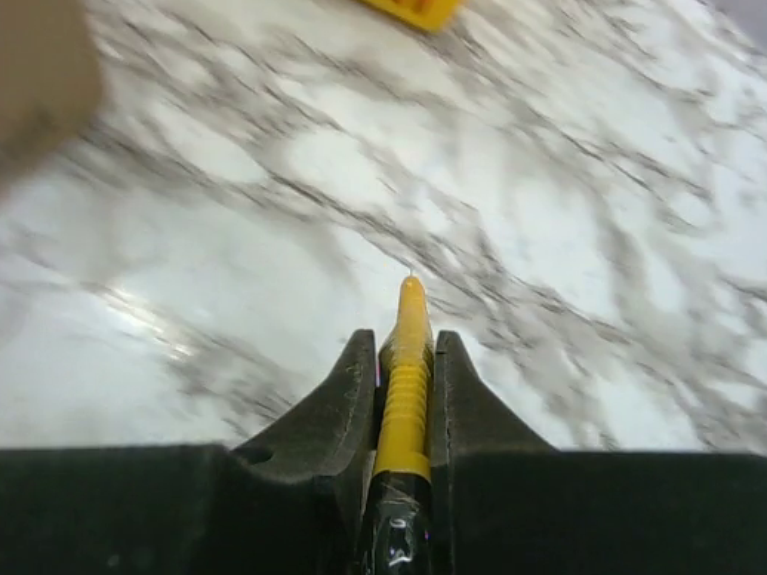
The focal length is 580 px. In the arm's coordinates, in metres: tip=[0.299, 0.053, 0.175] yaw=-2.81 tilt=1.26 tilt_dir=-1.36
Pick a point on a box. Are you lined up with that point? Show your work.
Box: pixel (27, 62)
Where the gripper would land, going straight down: (411, 346)
Gap right in the image ≈ -0.138 m
Gap up in the image ≈ 0.133 m
Image right, in the arm's axes = (cos(yaw), sin(yaw)) = (cos(-2.81), sin(-2.81)) = (-0.946, -0.326)
Image up, in the arm's axes = (-sin(yaw), cos(yaw)) = (0.326, -0.946)
Move = gap right × image right + gap up × image up = -0.138 × (-0.946, -0.326) + 0.133 × (0.326, -0.946) = (0.174, -0.081) m
Goal = tip + move = (0.299, 0.053) + (0.174, -0.081) = (0.473, -0.028) m
Length of the move = √(0.174² + (-0.081)²) = 0.192 m
Lined up (within 0.02 m)? 0.192 ≥ 0.02, so no
